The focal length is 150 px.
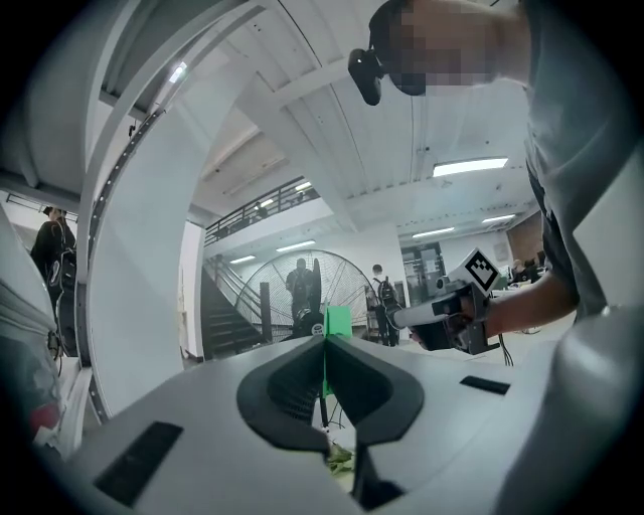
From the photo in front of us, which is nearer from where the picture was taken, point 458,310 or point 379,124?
point 458,310

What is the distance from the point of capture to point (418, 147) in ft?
4.539

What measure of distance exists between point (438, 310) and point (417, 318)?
3.2 centimetres

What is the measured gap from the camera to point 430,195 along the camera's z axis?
2173mm

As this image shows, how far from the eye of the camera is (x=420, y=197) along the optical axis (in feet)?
7.331

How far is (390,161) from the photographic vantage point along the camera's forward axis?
5.318 feet

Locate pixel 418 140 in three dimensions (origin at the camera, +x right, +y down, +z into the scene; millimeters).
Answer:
(1055, -1330, 1297)

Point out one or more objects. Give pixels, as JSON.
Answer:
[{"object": "green strip", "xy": [332, 325]}]

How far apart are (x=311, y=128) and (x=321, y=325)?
1624 mm

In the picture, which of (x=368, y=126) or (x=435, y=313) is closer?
(x=435, y=313)

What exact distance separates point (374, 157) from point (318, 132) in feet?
2.423

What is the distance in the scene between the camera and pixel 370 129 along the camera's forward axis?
1218mm

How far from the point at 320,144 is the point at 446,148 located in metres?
1.552

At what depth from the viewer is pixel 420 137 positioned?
1253mm

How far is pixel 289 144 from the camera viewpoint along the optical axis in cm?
116.2

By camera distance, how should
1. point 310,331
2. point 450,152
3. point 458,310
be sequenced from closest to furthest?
point 458,310 < point 310,331 < point 450,152

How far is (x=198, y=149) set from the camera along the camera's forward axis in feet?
1.137

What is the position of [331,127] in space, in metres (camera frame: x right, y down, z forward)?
(0.068, -1.254, 1.189)
